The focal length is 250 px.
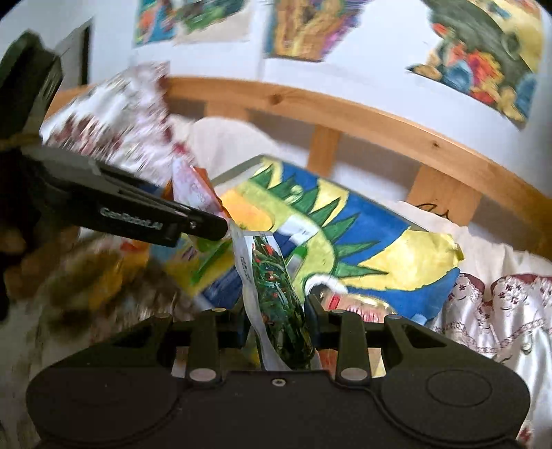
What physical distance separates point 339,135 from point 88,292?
17.21 inches

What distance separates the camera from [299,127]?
44.6 centimetres

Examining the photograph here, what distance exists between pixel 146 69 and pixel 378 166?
0.557 m

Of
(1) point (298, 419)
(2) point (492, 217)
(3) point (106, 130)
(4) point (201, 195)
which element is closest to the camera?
(1) point (298, 419)

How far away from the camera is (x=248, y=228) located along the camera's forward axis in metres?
0.356

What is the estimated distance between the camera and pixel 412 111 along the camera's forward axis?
371 mm

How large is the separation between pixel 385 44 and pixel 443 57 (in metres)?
0.108

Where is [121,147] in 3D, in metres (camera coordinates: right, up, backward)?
(-0.306, 0.177, -0.416)

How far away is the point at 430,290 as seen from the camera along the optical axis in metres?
0.251

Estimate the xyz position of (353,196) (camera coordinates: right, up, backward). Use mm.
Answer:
(107, 60, -356)

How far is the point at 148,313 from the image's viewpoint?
0.824 feet

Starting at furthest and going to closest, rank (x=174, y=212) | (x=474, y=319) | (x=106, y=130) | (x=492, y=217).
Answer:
1. (x=106, y=130)
2. (x=492, y=217)
3. (x=474, y=319)
4. (x=174, y=212)

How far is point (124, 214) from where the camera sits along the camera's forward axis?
0.352ft

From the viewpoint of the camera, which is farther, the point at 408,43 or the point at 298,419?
the point at 408,43

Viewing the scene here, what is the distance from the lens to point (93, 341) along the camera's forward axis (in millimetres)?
209

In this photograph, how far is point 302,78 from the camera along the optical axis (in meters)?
0.442

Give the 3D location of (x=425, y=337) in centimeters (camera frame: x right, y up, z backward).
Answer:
(4.8, -3.2, -7.0)

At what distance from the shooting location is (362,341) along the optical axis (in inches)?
2.81

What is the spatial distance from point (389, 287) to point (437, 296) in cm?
6.1

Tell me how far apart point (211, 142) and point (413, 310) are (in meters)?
0.432

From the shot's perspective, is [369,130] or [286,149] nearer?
[369,130]

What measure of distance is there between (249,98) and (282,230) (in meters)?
0.290

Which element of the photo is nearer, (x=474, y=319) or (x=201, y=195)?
(x=201, y=195)
